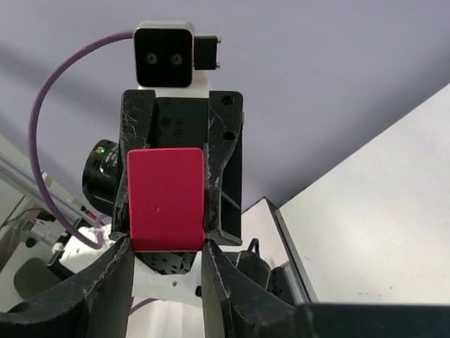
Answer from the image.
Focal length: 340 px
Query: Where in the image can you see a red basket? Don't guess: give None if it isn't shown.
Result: None
Query: Locate the block and estimate the distance from the camera (inches). Don't guess: give None if it isn't shown.
Result: column 166, row 199, 5.3 inches
